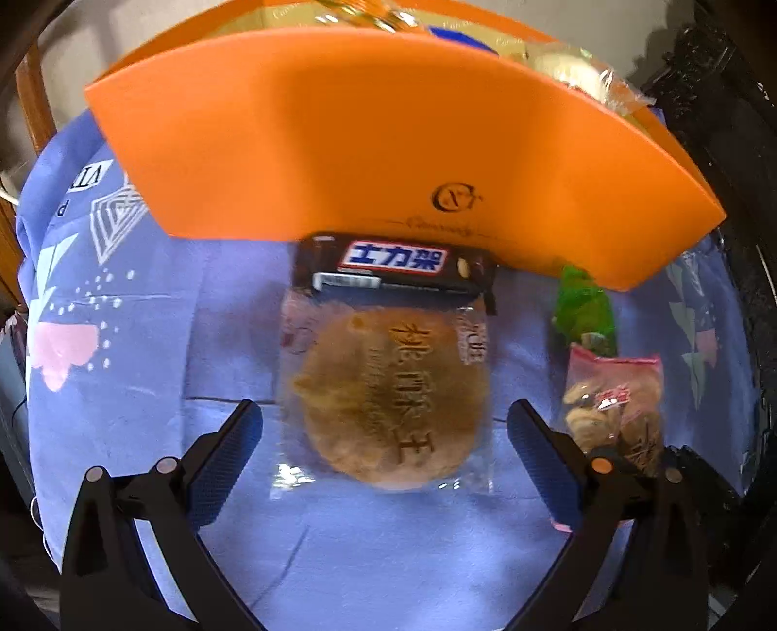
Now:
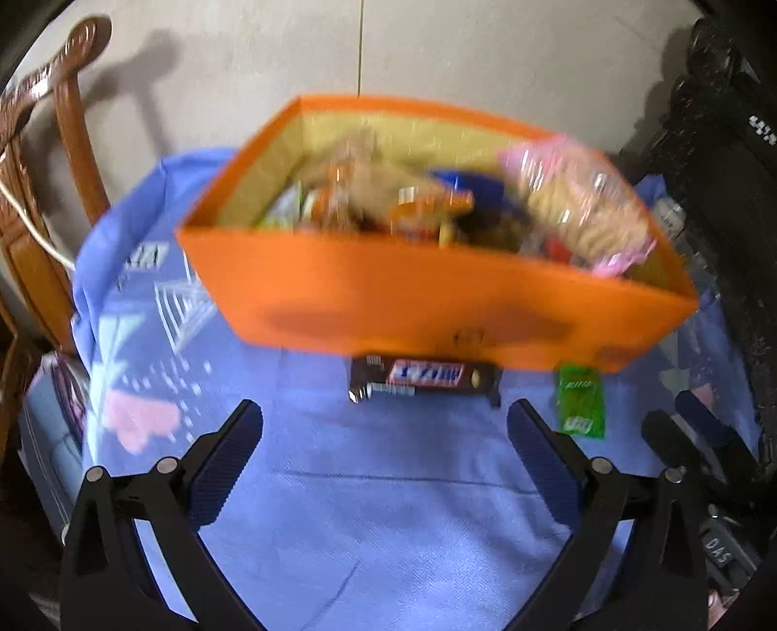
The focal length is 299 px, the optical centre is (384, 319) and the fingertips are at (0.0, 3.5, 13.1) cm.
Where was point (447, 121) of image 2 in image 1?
[428, 10]
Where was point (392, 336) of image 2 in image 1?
[350, 200]
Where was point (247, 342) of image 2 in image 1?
[177, 239]
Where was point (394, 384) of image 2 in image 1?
[351, 272]
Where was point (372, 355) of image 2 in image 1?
[323, 235]
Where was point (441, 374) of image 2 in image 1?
[416, 259]
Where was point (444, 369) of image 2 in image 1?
[420, 253]
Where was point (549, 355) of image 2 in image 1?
[555, 246]
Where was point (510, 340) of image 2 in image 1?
[507, 212]
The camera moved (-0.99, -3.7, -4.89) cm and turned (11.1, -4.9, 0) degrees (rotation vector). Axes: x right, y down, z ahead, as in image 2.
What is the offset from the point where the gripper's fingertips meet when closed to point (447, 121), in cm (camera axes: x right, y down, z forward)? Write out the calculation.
Match in image 1: (428, 10)
Lens distortion: too large to triangulate
Depth ~ 24.0 cm
Right of the camera ~ 6.2 cm
Down from the camera ~ -19.4 cm
From the fingertips = (right, down, depth) - fingertips = (6.2, -19.4, 24.0) - (0.0, 3.5, 13.1) = (6.2, -22.9, 10.9) cm
Is that point where the fingertips would close? no
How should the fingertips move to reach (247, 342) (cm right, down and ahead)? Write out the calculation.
Match in image 1: (177, 239)
Lens distortion: too large to triangulate
Depth ~ 21.3 cm
Right of the camera ~ -10.5 cm
Down from the camera ~ 1.8 cm
From the fingertips = (right, down, depth) - fingertips = (-10.5, 1.8, 21.3) - (0.0, 3.5, 13.1) = (-10.5, -1.7, 8.2) cm
Is that point where the fingertips would close? no
